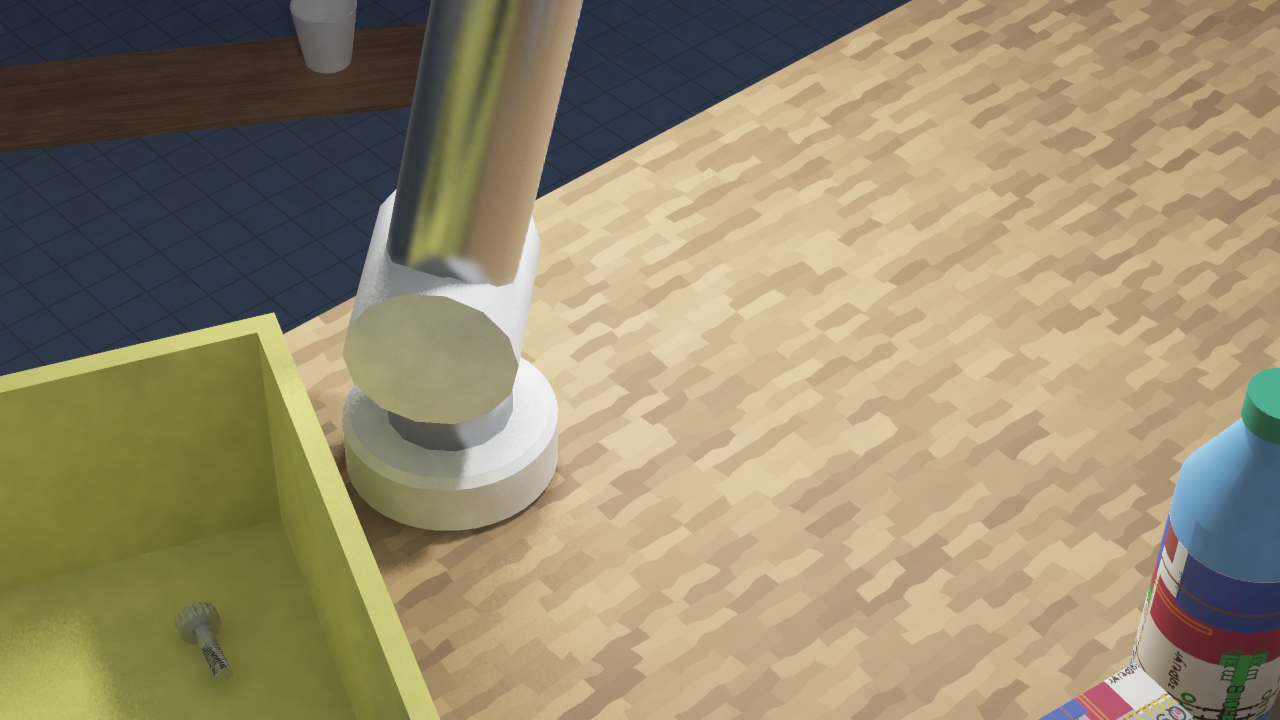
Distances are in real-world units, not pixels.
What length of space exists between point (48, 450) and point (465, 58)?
25.7 centimetres

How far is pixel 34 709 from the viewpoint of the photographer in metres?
0.964

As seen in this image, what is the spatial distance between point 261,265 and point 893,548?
64.09 inches

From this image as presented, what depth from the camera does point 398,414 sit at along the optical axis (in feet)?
3.306

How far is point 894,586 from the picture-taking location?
103.0cm

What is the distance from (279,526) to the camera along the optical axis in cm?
104.5

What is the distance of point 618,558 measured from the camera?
1039mm

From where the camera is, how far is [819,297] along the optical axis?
3.862ft

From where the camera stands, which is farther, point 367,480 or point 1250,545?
point 367,480

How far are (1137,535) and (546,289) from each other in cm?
33.0

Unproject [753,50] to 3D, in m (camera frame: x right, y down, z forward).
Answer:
(0.147, -0.400, 2.900)

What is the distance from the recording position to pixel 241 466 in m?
1.017

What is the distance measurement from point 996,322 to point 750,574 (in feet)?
0.729

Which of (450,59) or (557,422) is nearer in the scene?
(450,59)

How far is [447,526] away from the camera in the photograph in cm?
104.2

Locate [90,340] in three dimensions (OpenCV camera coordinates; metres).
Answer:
(-0.604, -0.021, 2.467)

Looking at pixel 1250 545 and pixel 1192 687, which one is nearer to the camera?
pixel 1250 545

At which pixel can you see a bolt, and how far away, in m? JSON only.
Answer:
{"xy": [202, 633], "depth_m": 0.979}
